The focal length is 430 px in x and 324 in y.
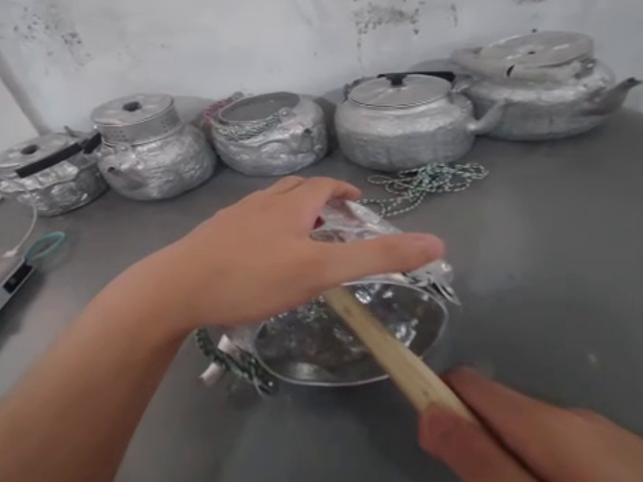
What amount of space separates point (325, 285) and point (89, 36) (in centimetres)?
52.2

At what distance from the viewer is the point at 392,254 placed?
0.20 metres

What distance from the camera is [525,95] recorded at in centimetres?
44.1

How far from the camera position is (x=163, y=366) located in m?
0.20

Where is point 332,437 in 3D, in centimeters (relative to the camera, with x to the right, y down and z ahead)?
(0.1, 14.0, 29.3)

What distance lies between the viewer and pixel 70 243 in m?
0.48

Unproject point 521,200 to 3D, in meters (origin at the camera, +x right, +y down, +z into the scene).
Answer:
(0.176, -0.053, 0.428)

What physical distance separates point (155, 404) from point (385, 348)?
0.17 m

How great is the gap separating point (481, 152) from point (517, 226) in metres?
0.15

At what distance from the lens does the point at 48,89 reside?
0.49 metres

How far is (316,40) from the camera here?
1.609 ft

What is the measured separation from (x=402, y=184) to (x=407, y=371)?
0.900 feet

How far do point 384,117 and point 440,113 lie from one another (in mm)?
53

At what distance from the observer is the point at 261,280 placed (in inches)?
7.35

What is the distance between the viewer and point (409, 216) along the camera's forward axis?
43.1 cm

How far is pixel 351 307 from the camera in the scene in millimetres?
268

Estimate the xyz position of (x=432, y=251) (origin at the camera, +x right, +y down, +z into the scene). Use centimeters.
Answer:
(4.8, 0.4, 21.5)

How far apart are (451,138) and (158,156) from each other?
12.41 inches
